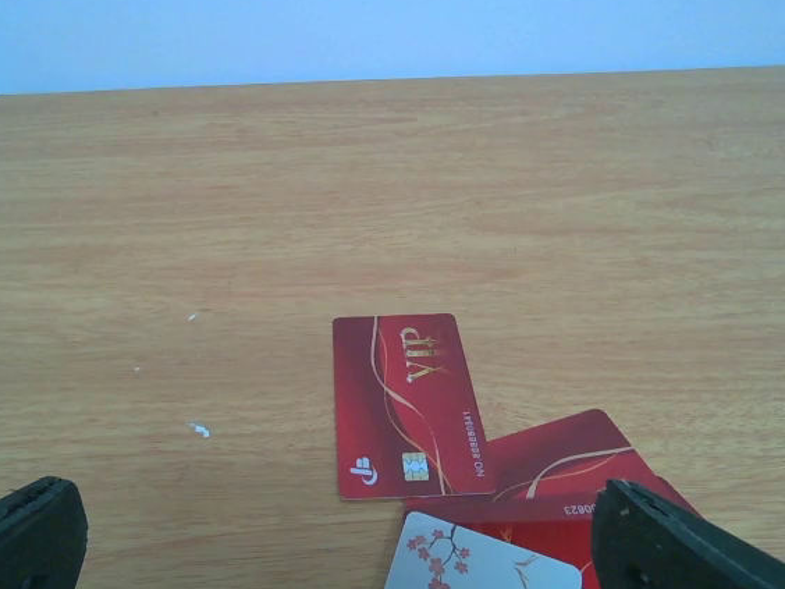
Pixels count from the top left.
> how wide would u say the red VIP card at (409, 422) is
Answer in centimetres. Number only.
5.3
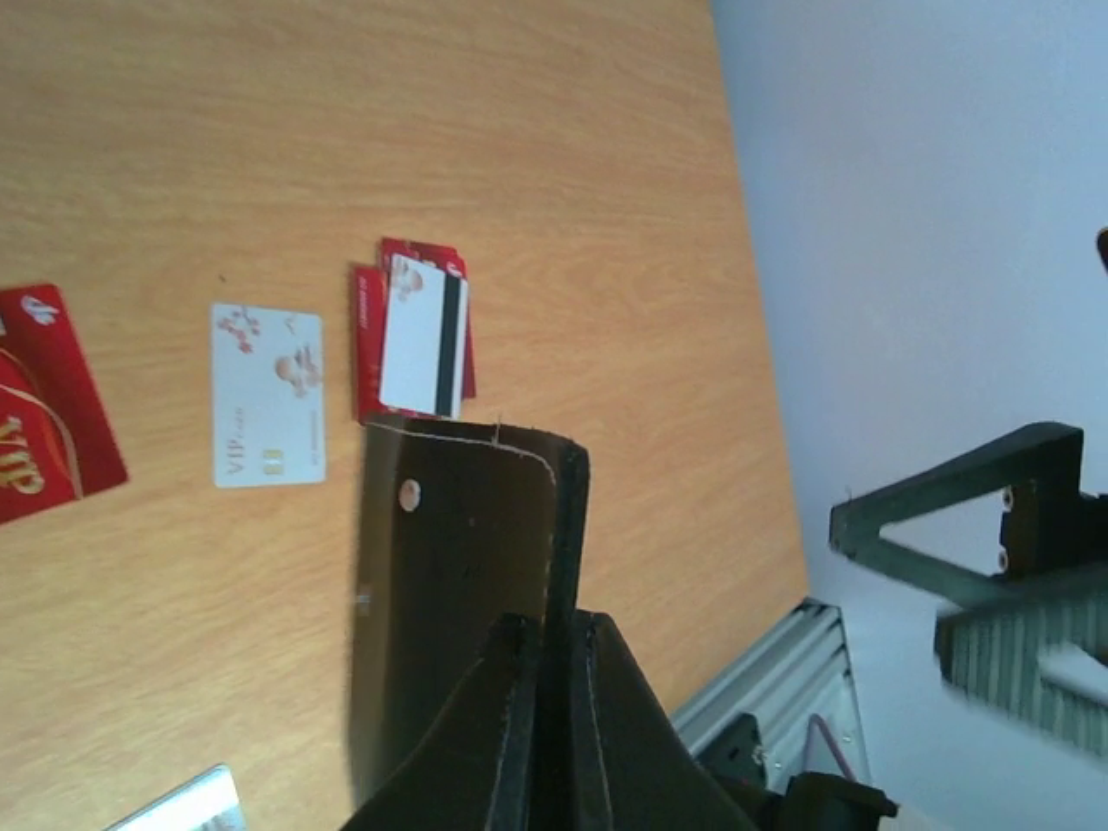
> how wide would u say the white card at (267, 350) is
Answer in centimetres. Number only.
5.0
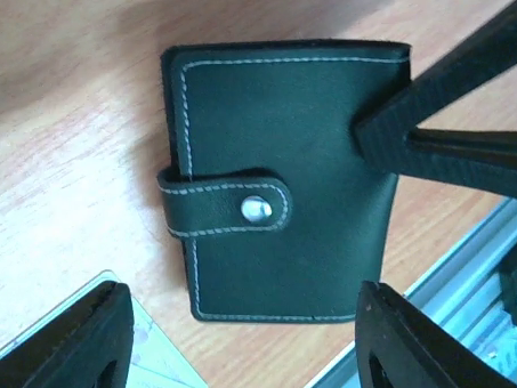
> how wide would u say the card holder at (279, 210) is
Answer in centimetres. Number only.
8.0
